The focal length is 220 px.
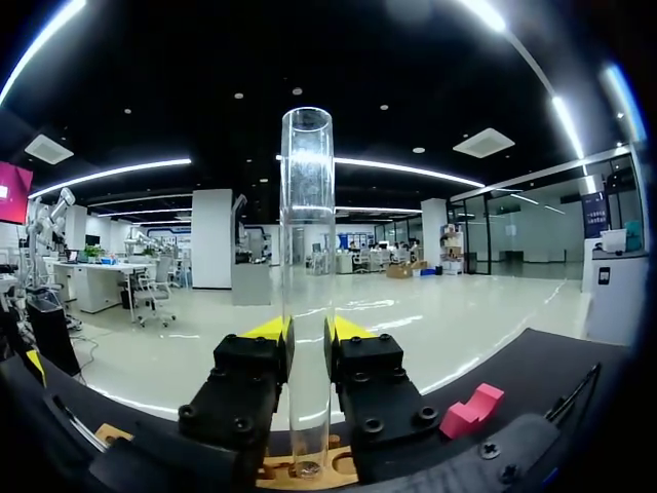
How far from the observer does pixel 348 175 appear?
479.0 cm

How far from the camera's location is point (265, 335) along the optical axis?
8.7 centimetres

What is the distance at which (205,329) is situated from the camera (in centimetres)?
231.1

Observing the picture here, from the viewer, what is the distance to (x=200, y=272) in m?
4.470

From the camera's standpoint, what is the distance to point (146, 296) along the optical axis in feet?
7.005

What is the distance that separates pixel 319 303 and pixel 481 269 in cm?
617.5

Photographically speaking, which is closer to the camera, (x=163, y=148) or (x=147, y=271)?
(x=147, y=271)

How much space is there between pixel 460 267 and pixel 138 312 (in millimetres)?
7026

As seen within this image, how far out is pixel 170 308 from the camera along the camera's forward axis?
2836mm

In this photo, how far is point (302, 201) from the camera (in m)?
0.090

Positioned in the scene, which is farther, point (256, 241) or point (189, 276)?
point (256, 241)

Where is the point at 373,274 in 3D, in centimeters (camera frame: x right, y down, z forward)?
(168.6, 103.2, 614.9)

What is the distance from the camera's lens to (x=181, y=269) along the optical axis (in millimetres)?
4497

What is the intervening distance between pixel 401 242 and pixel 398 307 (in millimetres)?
3312

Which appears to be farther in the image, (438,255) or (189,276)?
(438,255)

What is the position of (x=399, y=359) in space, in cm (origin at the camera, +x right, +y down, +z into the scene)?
(3.2, 4.6, 6.8)

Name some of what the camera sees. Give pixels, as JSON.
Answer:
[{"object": "clear glass test tube", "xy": [306, 258]}, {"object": "wooden rack", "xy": [275, 476]}, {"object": "pink block", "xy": [471, 412]}]

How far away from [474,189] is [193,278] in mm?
7627
